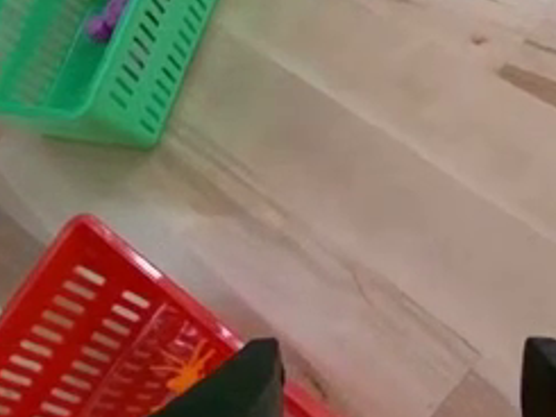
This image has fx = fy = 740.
(1) What's the camera's distance to the surface at (x=23, y=395)? Use cm. Number only.
Solution: 30.0
(2) Tell which is farther away: the surface at (x=130, y=1) or the surface at (x=457, y=180).
Solution: surface at (x=130, y=1)
(3) Judging by depth only, is the surface at (x=26, y=48) nearer to the viewer than the surface at (x=464, y=209)?
Solution: no
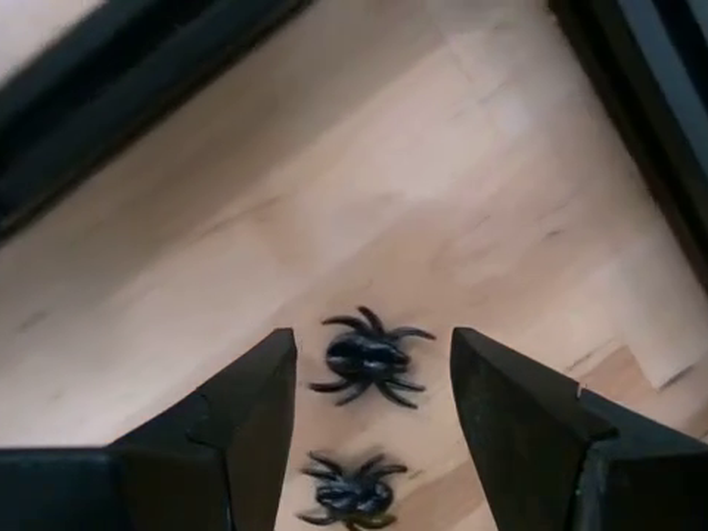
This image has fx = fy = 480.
(4) What's the camera's distance to the surface at (x=161, y=121)? Use cm. Number only.
Solution: 10.9
(5) Tell which is farther away: the surface at (x=311, y=146) or the surface at (x=623, y=508).
Solution: surface at (x=311, y=146)
(6) Judging by depth only, is the surface at (x=273, y=348) nearer to the viewer than the surface at (x=525, y=207)?
Solution: yes
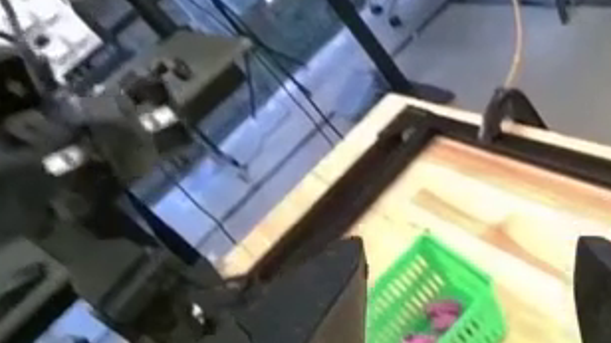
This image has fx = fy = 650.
(7) What's the camera's distance to the surface at (x=125, y=288)? Use cm. Number only.
Solution: 67.5
(8) Tell which is farther away: the surface at (x=358, y=18) or the surface at (x=197, y=207).
Solution: surface at (x=197, y=207)
(9) Judging by depth only, is the surface at (x=439, y=288) nearer to the viewer than the surface at (x=354, y=163)?
Solution: yes
